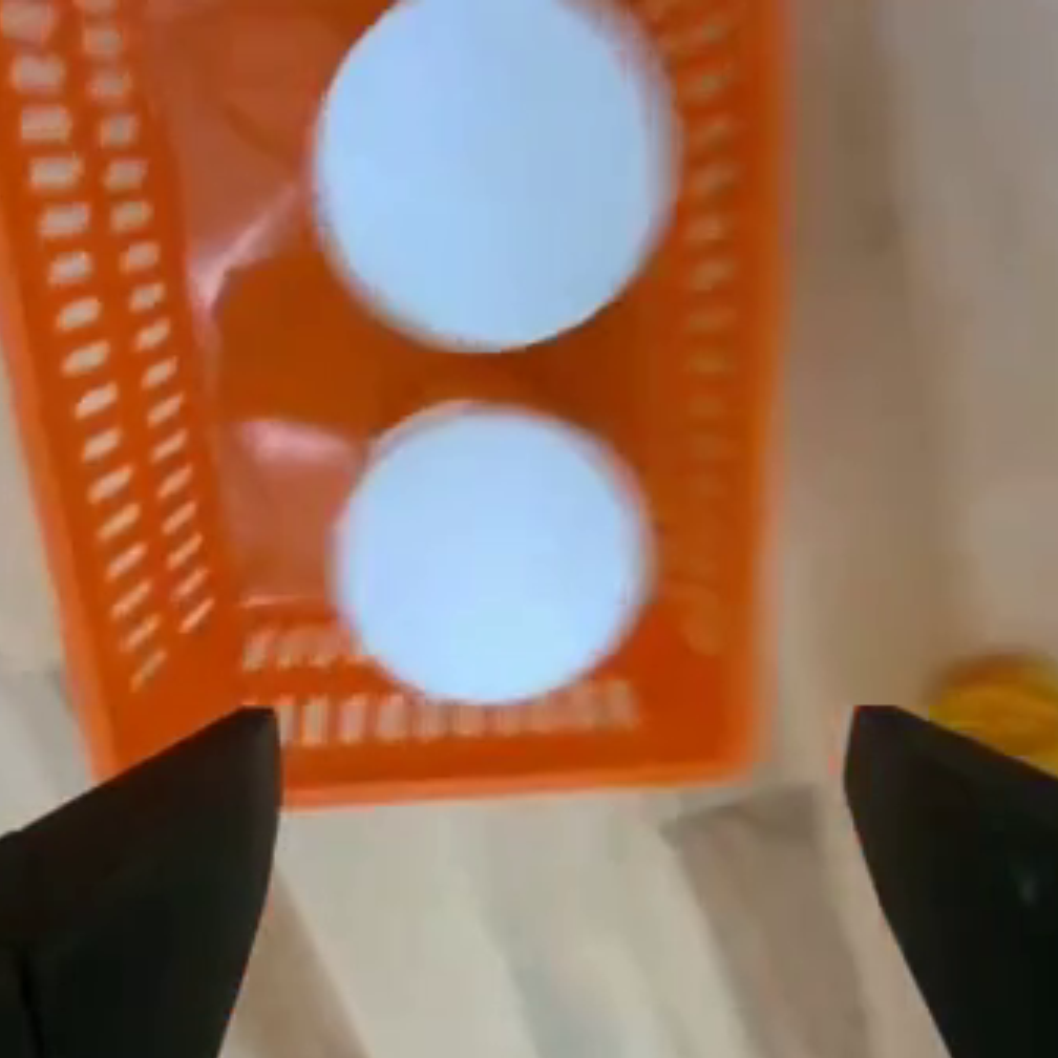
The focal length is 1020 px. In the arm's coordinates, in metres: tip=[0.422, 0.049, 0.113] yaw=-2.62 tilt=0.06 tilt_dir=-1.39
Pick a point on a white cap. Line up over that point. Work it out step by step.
White cap: pixel (492, 530)
Spot straight below the gripper: (547, 622)
Offset right in the picture ≈ -0.008 m
Offset up in the picture ≈ 0.014 m
Picture right, in the arm's axes = (cos(yaw), sin(yaw)) = (cos(-2.62), sin(-2.62)) = (-0.867, -0.498)
Picture up, in the arm's axes = (-sin(yaw), cos(yaw)) = (0.498, -0.867)
Move = offset right * picture right + offset up * picture up = -0.008 * (-0.867, -0.498) + 0.014 * (0.498, -0.867) = (0.014, -0.008) m
Target = tip + move = (0.422, 0.049) + (0.014, -0.008) = (0.436, 0.041) m
Distance to move = sqrt(0.014^2 + (-0.008)^2) = 0.016 m
Lined up to begin with (within 0.02 m)? 0.016 < 0.02, so yes
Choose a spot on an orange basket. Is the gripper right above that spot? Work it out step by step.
Orange basket: pixel (212, 379)
Spot straight below the gripper: (547, 622)
Offset right in the picture ≈ -0.062 m
Offset up in the picture ≈ 0.029 m
Picture right, in the arm's axes = (cos(yaw), sin(yaw)) = (cos(-2.62), sin(-2.62)) = (-0.867, -0.498)
Picture up, in the arm's axes = (-sin(yaw), cos(yaw)) = (0.498, -0.867)
Move = offset right * picture right + offset up * picture up = -0.062 * (-0.867, -0.498) + 0.029 * (0.498, -0.867) = (0.068, 0.006) m
Target = tip + move = (0.422, 0.049) + (0.068, 0.006) = (0.490, 0.055) m
Distance to move = sqrt(0.068^2 + 0.006^2) = 0.068 m
Lined up (within 0.02 m)? 0.068 >= 0.02, so no
